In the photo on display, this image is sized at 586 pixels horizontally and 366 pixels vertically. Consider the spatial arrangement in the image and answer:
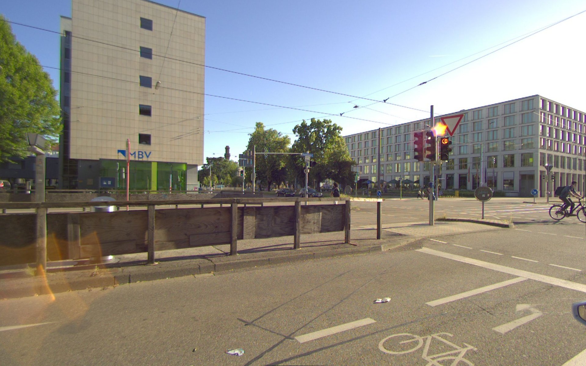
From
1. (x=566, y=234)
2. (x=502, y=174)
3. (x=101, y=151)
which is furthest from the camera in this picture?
(x=502, y=174)

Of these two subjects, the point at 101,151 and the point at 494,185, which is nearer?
the point at 101,151

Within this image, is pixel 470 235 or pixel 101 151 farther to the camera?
pixel 101 151

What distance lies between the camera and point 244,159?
35.1 m

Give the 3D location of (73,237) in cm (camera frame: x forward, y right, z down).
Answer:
(458, -338, 77)

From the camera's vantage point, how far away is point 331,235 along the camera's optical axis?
8081mm

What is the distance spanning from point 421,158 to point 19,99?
96.7 ft

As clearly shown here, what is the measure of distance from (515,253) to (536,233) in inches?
172

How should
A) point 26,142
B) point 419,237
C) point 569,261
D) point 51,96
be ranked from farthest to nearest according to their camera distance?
point 51,96
point 26,142
point 419,237
point 569,261

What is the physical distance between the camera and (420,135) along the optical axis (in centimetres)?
1116

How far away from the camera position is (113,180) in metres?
30.2

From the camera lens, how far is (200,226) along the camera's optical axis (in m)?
5.54

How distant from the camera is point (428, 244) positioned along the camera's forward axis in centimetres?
768

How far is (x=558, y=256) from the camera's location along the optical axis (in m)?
6.62

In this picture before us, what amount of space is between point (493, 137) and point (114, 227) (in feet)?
300

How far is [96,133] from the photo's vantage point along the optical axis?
3328 cm

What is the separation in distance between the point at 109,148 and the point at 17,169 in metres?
36.3

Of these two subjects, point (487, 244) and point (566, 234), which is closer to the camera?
point (487, 244)

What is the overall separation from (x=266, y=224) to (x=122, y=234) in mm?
2554

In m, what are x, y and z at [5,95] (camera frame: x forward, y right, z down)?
(22.25, -21.42, -6.36)

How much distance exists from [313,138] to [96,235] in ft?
195

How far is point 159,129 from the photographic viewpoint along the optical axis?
36559mm

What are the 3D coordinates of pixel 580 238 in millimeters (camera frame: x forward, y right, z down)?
(8993, 8544, 1533)
